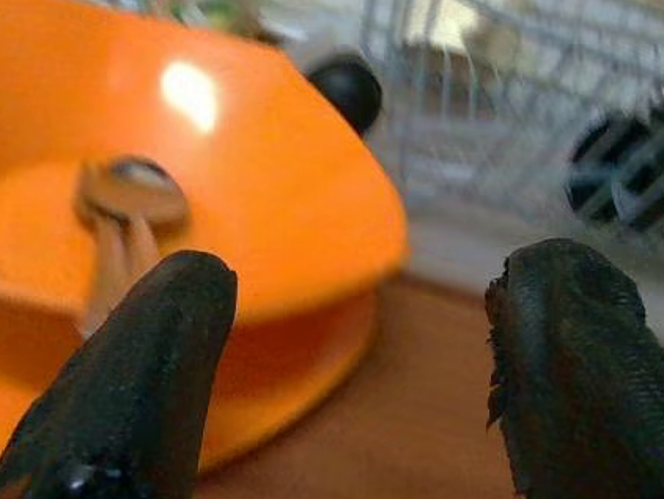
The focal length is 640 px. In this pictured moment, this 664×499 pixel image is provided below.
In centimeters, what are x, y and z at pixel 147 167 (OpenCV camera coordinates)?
(-7.6, -3.4, 25.6)

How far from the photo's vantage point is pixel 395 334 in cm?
25.9

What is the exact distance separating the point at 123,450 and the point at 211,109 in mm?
239

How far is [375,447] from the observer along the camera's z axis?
21.3cm

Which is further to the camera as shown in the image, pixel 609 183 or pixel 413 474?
pixel 609 183

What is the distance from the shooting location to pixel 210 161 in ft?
0.903

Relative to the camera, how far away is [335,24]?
0.514 meters

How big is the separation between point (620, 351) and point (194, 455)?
5.2 cm

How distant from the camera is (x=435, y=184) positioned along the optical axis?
0.335 metres

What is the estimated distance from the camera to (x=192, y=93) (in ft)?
0.923

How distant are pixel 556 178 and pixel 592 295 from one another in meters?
0.302

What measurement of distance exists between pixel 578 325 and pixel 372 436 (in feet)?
0.489

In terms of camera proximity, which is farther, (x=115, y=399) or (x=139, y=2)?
(x=139, y=2)

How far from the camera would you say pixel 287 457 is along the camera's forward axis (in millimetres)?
199

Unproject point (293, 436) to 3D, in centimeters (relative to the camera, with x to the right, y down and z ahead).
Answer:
(-1.3, 6.0, 20.5)

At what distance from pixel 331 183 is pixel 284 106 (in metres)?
0.054

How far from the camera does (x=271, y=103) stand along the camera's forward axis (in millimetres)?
276

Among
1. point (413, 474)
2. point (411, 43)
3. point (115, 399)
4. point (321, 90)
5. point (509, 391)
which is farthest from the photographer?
point (411, 43)

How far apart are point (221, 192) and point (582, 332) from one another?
0.683 ft

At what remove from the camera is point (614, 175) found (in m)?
0.352

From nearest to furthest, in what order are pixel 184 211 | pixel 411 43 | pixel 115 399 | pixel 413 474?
pixel 115 399, pixel 413 474, pixel 184 211, pixel 411 43

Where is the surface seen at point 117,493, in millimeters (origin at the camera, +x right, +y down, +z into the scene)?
(-20, 22, 59)

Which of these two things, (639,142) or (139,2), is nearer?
(639,142)
